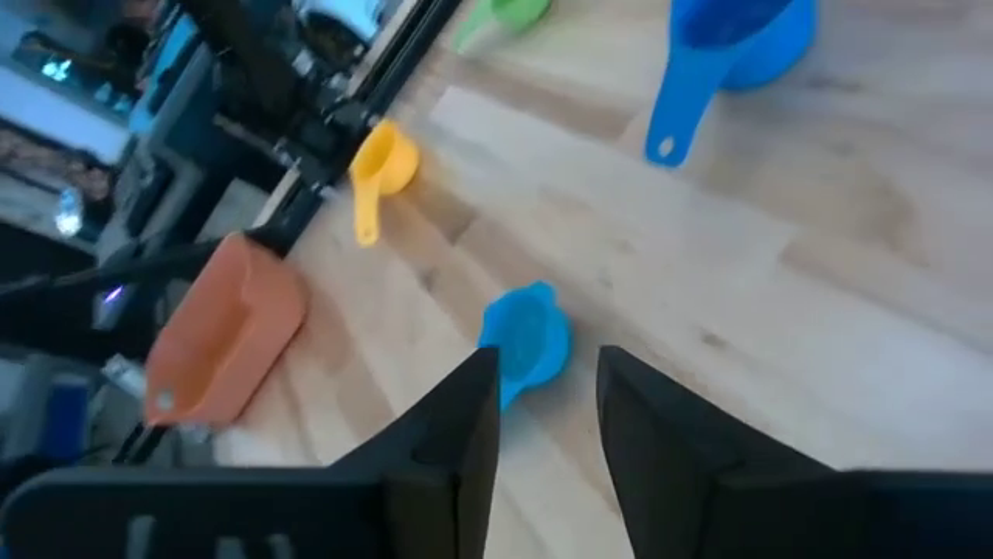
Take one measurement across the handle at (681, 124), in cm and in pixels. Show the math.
Physical size ≈ 6.7 cm
Opposite edges: (670, 165), (703, 52)
Size in pixels = √((703 − 670)² + (165 − 52)²) = 118 px
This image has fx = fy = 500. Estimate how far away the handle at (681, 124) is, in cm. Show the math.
Depth = focal length × physical size / size in pixels = 500 × 6.7 / 118 = 28.4 cm
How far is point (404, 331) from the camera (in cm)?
44.1
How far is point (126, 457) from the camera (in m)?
0.707
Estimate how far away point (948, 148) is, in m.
0.230
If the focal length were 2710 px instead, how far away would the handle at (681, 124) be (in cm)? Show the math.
Depth = focal length × physical size / size in pixels = 2710 × 6.7 / 118 = 153.9 cm
